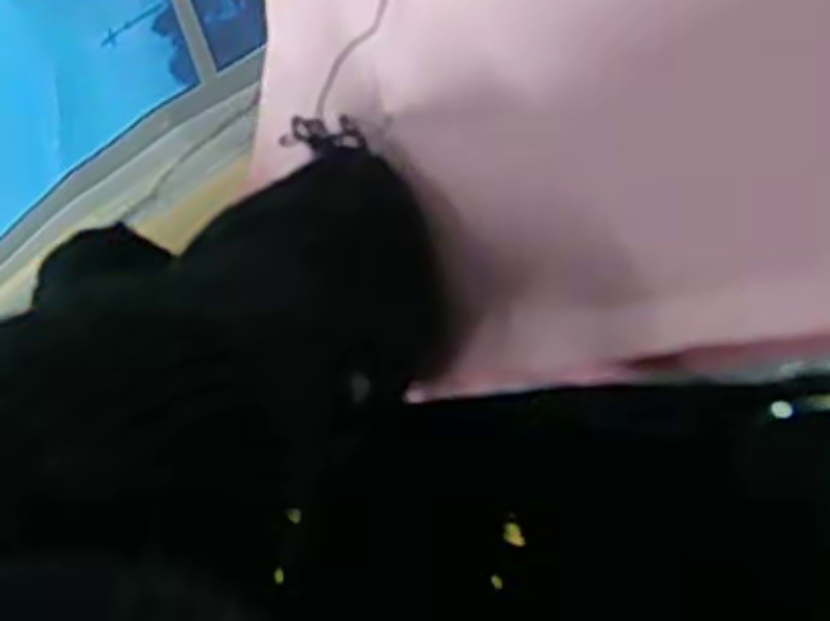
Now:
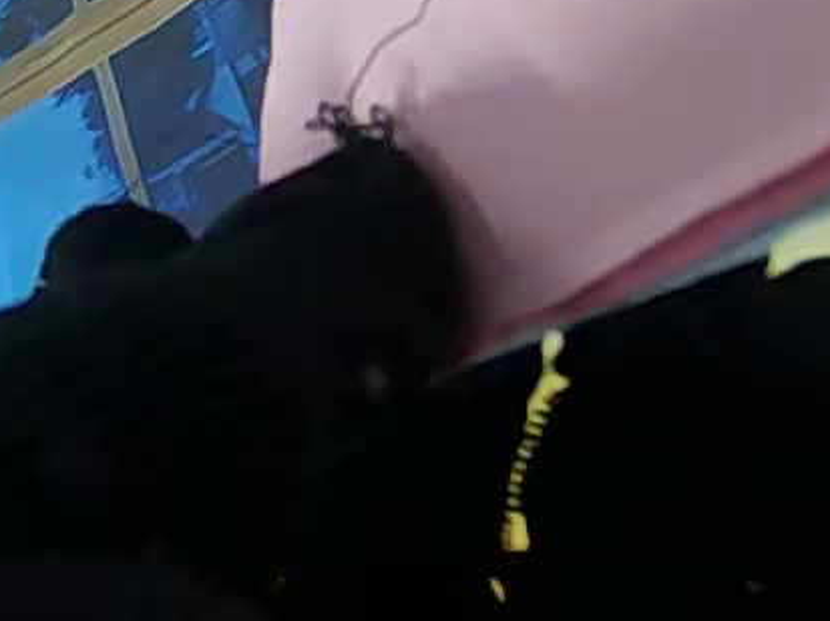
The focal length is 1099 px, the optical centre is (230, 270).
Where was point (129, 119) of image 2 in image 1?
out of view
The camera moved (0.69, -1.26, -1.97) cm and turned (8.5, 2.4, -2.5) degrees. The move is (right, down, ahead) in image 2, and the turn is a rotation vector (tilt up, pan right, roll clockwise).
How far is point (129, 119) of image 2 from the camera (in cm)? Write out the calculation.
Same point in image 1: out of view, so can't triangulate
Depth ≈ 75.9 cm
